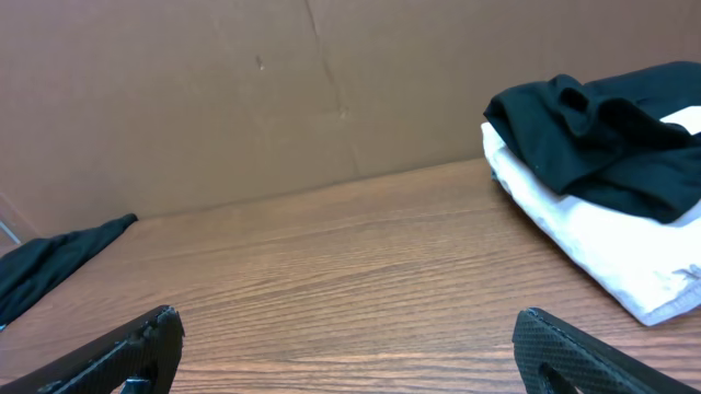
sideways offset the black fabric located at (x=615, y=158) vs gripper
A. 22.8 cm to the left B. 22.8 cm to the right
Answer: B
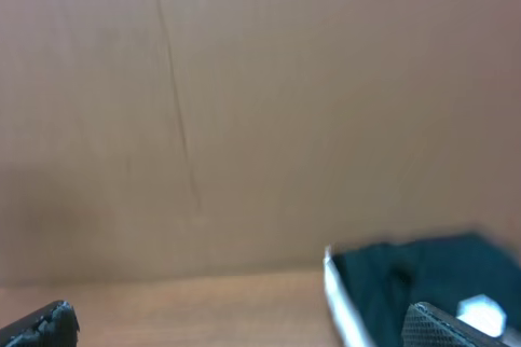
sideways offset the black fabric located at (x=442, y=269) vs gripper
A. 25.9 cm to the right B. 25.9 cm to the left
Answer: A
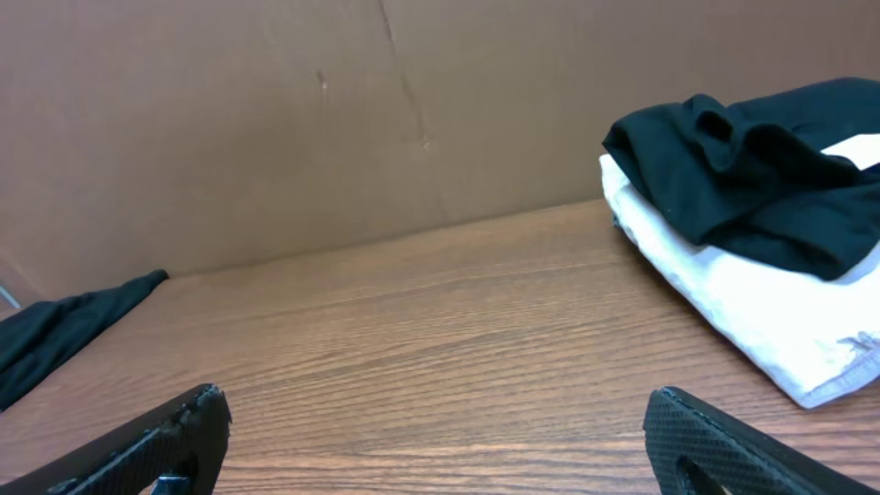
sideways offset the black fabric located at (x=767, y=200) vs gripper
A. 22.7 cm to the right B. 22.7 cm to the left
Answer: A
